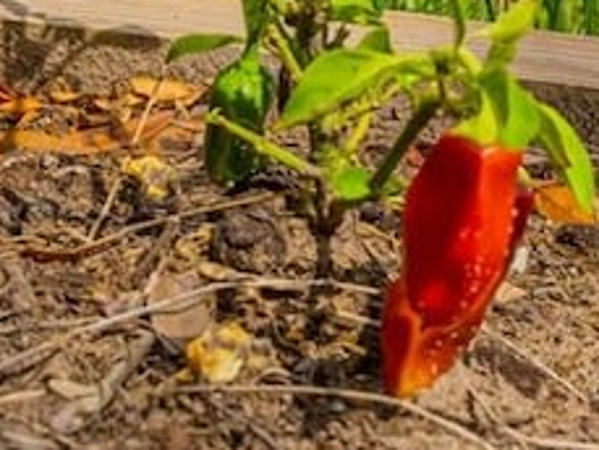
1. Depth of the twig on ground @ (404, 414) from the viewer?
0.889 metres
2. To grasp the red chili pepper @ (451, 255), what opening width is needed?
0.038 metres
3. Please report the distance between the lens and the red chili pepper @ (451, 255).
0.850 metres
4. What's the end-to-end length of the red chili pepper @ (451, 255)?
0.091 metres
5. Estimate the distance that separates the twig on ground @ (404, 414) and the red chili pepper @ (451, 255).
0.073 metres
